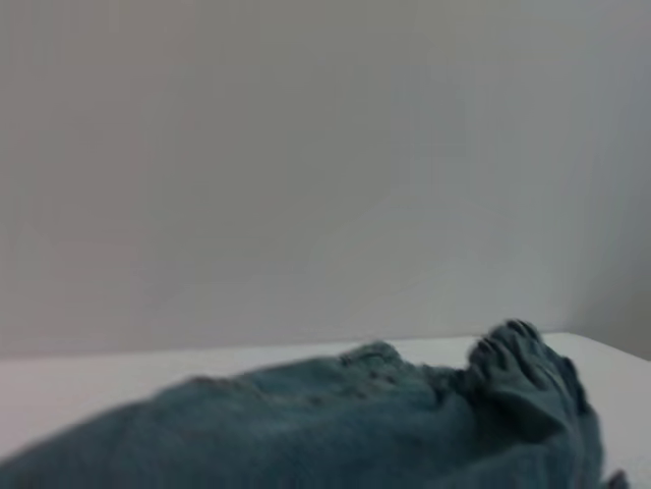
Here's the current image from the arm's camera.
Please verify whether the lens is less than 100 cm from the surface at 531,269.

Yes

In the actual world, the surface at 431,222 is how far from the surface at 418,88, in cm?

About 12 cm apart.

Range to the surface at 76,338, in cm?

Roughly 40 cm from the viewpoint.

